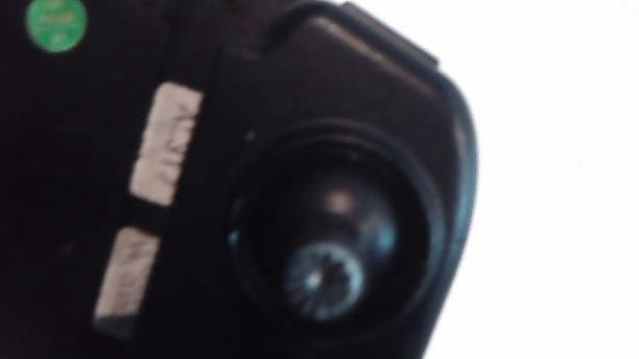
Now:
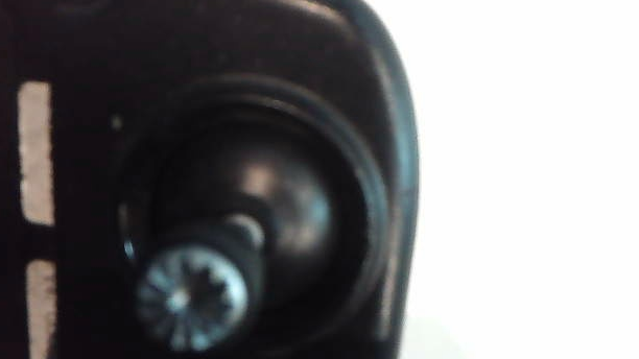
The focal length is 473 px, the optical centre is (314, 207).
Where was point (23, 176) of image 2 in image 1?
[140, 156]
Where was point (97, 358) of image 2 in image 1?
[179, 319]
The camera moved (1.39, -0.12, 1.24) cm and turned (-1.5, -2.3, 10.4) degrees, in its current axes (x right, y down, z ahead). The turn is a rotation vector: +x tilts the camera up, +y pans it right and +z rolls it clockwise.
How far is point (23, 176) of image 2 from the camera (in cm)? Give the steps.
Same point in image 1: (140, 156)
Lens distortion: small
Corrected for the turn = (140, 156) rotated by (1.5, 2.3, -10.4) degrees = (153, 175)
Parallax in x = 153 - 23 = 130 px
Pixels from centre = 153 - 314 = -161 px
Depth = (focal length * move right - pixels from centre * move ahead) / parallax = (473 * 1.39 - (-161) * 1.24) / 130 = (657.47 - (-199.64)) / 130 = 857.11 / 130 = 6.6 cm
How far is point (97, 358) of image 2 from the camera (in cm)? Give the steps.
Same point in image 1: (179, 319)
Lens distortion: small
Corrected for the turn = (179, 319) rotated by (1.5, 2.3, -10.4) degrees = (221, 325)
Parallax in x = 221 - 97 = 124 px
Pixels from centre = 221 - 314 = -93 px
Depth = (focal length * move right - pixels from centre * move ahead) / parallax = (473 * 1.39 - (-93) * 1.24) / 124 = (657.47 - (-115.32)) / 124 = 772.79 / 124 = 6.2 cm
